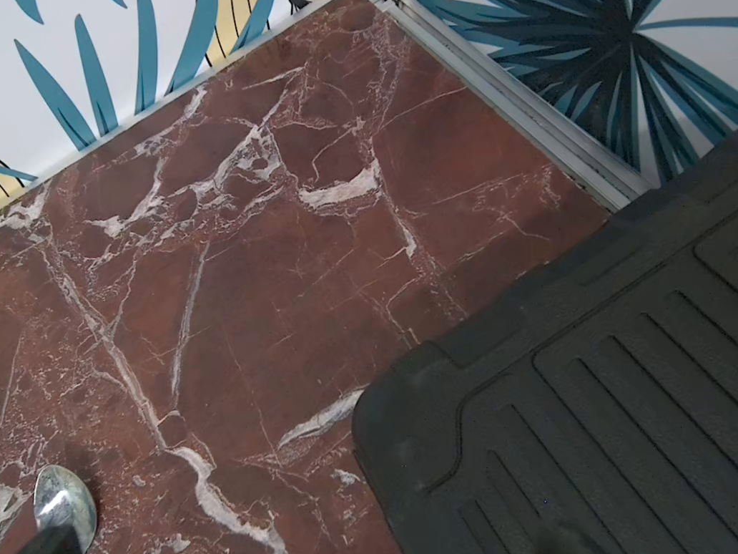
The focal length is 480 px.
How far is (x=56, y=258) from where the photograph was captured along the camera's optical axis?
0.380 meters

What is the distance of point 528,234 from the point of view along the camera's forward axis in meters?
0.333

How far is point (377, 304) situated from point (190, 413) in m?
0.142

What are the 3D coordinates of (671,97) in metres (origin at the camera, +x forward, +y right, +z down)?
(0.340, 0.192, -0.108)

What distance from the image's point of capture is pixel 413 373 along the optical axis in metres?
0.222

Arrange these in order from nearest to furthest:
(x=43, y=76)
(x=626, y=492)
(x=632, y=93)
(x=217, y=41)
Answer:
(x=626, y=492)
(x=632, y=93)
(x=43, y=76)
(x=217, y=41)

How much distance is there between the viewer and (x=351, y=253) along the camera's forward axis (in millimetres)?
344

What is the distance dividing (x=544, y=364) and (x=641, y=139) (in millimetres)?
240

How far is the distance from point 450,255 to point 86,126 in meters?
0.377

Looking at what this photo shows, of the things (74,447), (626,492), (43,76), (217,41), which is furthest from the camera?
(217,41)

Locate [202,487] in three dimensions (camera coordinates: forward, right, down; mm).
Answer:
(287, -104, 121)

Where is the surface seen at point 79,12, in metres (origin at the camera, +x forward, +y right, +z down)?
(0.382, -0.250, -0.213)

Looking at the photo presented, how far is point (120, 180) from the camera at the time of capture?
40.9cm

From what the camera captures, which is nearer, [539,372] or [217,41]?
[539,372]

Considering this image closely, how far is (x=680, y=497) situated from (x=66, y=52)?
1.657 ft

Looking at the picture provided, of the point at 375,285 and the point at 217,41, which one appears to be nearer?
the point at 375,285

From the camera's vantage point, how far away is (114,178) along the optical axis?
1.344 feet

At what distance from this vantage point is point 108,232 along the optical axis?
0.384 m

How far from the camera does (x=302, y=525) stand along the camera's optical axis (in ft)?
0.895

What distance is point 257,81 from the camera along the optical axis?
43.7 centimetres

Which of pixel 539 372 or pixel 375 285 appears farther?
pixel 375 285

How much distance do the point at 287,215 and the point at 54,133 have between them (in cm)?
26.8

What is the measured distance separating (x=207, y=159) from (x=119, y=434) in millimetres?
220
